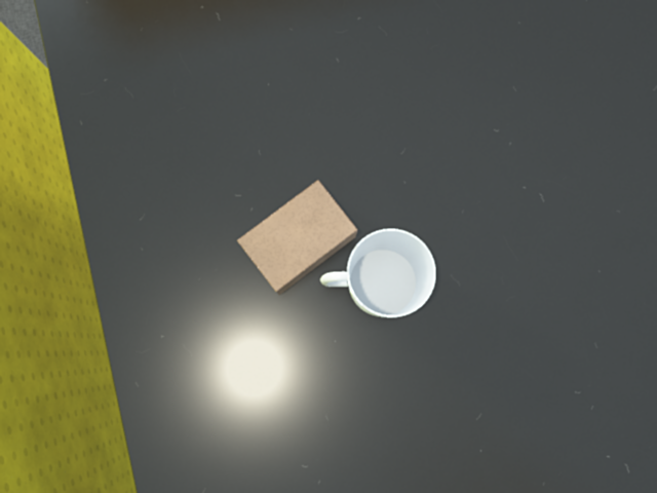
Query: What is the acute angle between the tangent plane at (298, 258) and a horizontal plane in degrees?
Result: approximately 0 degrees
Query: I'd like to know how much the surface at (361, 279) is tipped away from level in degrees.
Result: approximately 0 degrees
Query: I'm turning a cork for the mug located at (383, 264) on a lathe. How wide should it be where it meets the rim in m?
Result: approximately 0.090 meters
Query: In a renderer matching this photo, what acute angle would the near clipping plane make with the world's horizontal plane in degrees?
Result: approximately 9 degrees
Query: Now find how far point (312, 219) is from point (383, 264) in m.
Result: approximately 0.107 meters
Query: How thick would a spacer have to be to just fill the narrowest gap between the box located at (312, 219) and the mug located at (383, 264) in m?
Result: approximately 0.019 meters
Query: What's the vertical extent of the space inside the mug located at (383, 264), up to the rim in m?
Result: approximately 0.105 meters
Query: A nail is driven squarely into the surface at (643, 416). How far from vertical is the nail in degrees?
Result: approximately 0 degrees
